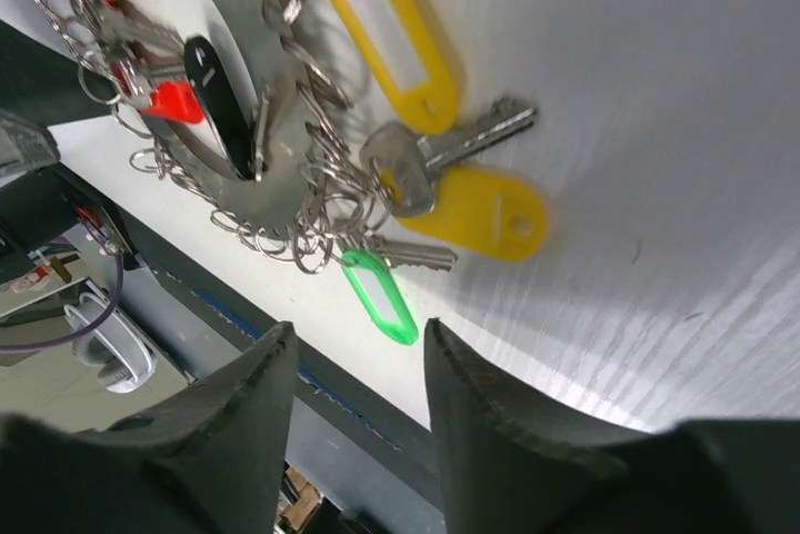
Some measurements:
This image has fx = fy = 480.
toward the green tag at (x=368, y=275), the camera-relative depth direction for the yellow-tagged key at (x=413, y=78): farther
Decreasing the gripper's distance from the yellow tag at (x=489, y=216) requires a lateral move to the right.
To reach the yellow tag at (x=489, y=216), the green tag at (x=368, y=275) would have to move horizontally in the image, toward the right.
